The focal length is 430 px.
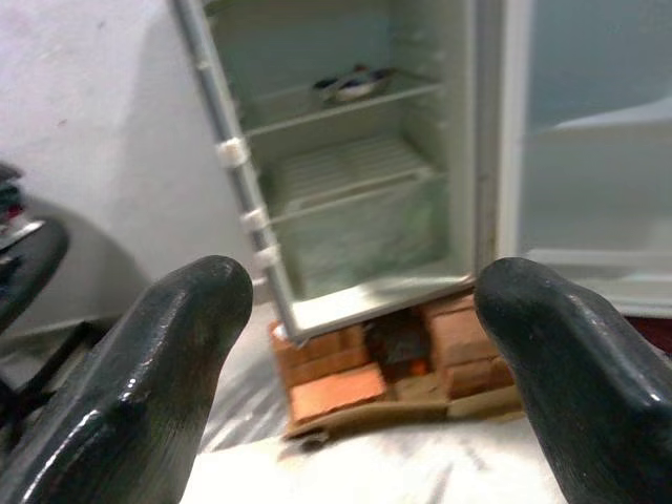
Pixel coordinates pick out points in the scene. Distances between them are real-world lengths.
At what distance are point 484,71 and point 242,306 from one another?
682 mm

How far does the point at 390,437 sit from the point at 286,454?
0.230 meters

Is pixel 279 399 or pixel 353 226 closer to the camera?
pixel 353 226

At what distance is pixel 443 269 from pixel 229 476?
648 millimetres

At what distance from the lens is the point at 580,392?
2.62 inches

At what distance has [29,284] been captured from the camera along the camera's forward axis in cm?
84.9

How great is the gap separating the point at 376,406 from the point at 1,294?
77.0 cm

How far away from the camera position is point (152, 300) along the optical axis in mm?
73

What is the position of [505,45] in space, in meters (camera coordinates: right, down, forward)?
(0.240, -0.296, 0.609)

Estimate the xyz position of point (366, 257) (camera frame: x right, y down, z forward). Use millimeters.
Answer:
(62, 14, 943)

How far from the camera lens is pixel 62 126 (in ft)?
3.263

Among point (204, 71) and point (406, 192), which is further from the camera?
point (406, 192)

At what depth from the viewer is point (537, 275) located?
8.5cm

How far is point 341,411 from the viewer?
92.6 cm

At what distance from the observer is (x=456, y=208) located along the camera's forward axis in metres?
0.896

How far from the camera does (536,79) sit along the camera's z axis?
59.0cm

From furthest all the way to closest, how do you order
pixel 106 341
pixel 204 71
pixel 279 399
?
1. pixel 279 399
2. pixel 204 71
3. pixel 106 341

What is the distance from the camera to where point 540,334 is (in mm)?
77

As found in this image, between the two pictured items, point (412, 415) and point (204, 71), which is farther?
point (412, 415)

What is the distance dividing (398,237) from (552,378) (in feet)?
2.851

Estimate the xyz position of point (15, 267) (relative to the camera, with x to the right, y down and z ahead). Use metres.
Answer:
(-0.651, 0.031, 0.853)

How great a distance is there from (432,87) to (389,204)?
0.238 metres

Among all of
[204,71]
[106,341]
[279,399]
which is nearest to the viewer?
[106,341]
